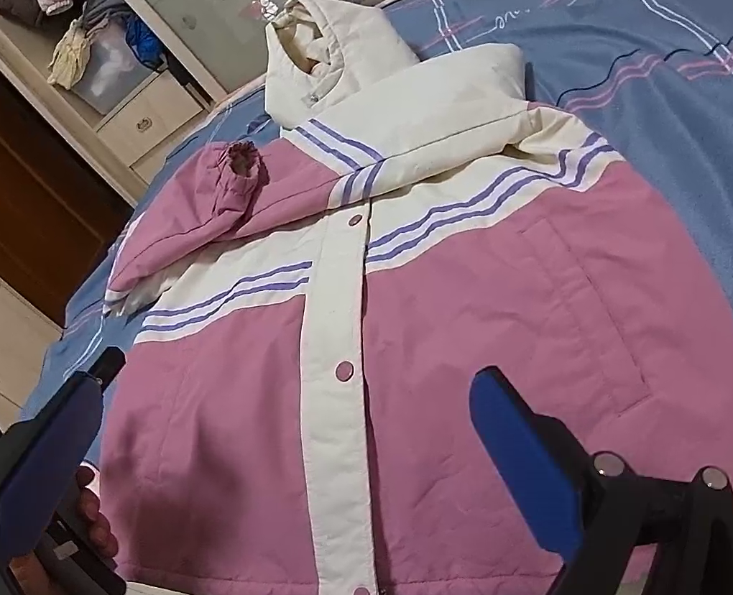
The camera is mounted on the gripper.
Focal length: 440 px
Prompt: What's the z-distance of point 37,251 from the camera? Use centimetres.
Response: The depth is 177.0 centimetres.

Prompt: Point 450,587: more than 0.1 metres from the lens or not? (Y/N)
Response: Y

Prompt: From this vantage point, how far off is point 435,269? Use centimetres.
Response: 32.0 centimetres or so.

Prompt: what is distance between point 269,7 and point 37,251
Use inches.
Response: Best guess: 66.6 inches.

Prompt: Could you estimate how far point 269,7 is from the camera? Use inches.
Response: 40.9 inches or so.

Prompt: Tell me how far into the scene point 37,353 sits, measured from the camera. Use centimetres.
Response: Its depth is about 141.6 centimetres.

